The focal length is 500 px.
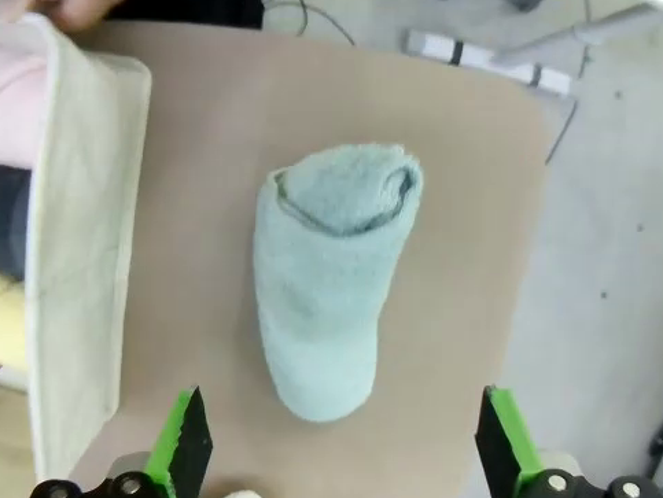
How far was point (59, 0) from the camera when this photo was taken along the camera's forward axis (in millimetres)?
212

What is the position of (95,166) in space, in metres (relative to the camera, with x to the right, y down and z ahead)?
(-0.133, -0.047, 0.259)

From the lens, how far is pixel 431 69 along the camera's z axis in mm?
342

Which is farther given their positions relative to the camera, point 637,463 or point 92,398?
point 637,463

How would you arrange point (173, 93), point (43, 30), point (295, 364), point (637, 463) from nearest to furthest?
point (43, 30) → point (295, 364) → point (173, 93) → point (637, 463)

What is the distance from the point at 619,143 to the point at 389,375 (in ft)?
4.18

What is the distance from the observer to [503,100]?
13.78 inches

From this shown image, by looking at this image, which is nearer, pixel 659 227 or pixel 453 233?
pixel 453 233

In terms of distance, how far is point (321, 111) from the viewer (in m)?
0.34

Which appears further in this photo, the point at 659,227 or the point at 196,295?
the point at 659,227

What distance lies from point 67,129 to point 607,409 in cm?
173.5

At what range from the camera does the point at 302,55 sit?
0.33 metres

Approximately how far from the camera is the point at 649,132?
1282 mm

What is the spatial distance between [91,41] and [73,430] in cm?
27.1

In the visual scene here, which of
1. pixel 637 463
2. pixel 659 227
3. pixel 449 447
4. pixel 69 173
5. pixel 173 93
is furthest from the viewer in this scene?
pixel 637 463

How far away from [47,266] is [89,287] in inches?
2.59

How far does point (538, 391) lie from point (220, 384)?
1302 mm

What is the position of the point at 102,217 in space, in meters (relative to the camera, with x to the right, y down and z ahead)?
(-0.140, -0.020, 0.283)

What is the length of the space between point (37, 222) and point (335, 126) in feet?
0.69

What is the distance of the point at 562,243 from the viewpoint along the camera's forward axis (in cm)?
131.9

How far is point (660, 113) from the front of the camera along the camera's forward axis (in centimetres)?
127.4

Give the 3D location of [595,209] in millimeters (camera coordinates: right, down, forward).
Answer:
(765, -120, 1310)

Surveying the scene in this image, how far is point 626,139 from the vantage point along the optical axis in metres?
1.28
